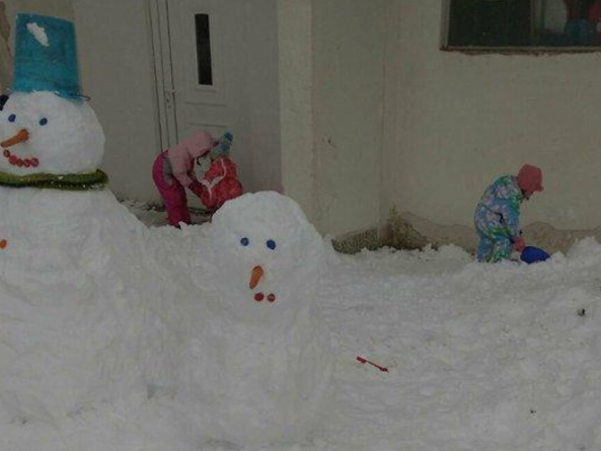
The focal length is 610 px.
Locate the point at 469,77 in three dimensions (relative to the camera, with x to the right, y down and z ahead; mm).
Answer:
(1578, -1380, 5606)

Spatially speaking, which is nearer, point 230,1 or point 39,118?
point 39,118

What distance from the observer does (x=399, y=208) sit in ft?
20.6

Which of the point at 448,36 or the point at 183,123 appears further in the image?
the point at 183,123

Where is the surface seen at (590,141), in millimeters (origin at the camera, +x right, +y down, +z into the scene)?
(2593, -753, 5317)

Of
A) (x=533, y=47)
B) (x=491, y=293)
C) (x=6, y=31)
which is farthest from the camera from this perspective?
(x=6, y=31)

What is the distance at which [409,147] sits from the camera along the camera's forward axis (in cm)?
606

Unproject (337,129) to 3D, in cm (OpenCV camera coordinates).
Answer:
(34, -87, 549)

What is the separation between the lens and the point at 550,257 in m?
4.45

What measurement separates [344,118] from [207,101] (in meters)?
1.82

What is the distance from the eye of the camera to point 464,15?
5.56 meters

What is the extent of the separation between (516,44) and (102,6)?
4.46m

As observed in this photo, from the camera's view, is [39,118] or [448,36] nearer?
[39,118]

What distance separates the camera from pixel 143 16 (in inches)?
263

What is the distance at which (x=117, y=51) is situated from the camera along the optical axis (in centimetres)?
695

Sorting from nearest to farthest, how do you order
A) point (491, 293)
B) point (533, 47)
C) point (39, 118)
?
point (39, 118) < point (491, 293) < point (533, 47)

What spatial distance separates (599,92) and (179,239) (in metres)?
3.85

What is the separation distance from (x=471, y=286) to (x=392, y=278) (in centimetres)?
67

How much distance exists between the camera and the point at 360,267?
18.0 ft

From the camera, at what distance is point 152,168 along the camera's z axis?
6.81m

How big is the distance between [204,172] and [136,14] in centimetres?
186

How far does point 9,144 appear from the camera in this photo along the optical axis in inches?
110

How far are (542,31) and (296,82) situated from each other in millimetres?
2260
